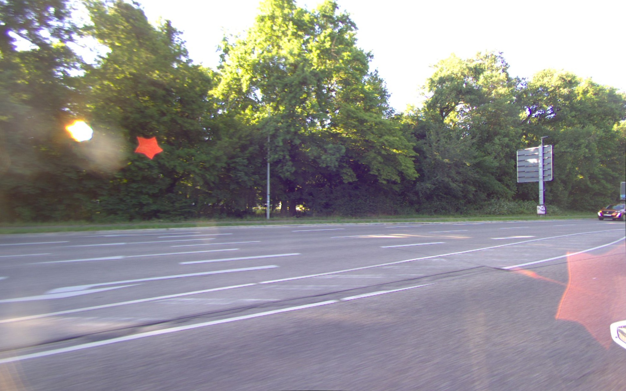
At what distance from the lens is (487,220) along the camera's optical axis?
23.9 meters

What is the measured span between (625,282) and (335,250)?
607 cm

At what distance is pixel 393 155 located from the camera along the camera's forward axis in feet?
87.4

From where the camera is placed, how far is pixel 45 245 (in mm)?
9640

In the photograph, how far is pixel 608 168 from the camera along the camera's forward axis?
4332 cm

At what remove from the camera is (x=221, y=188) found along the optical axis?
23.4m

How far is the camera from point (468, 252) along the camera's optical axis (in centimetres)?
908

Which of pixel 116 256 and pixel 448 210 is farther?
pixel 448 210

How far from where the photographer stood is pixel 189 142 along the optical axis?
80.6 feet

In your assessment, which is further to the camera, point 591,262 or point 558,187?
point 558,187

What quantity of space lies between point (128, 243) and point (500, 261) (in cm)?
1072

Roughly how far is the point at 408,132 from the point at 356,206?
1232 cm

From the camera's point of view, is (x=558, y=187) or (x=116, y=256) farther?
(x=558, y=187)

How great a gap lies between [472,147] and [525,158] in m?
5.02

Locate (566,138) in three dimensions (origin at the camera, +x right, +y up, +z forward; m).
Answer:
(28.25, 6.42, 36.17)

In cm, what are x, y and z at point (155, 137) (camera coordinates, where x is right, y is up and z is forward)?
(-1090, 398, 2191)

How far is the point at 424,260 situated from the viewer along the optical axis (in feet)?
25.4

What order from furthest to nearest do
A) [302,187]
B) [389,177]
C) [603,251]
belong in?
[389,177] → [302,187] → [603,251]

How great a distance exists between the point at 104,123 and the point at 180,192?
6.50 meters

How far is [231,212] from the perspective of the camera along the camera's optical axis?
26.2m

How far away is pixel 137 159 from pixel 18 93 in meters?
5.95

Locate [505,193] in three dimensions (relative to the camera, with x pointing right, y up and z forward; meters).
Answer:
(21.33, 0.49, 36.06)

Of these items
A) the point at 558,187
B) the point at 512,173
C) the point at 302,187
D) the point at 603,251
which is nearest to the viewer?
the point at 603,251
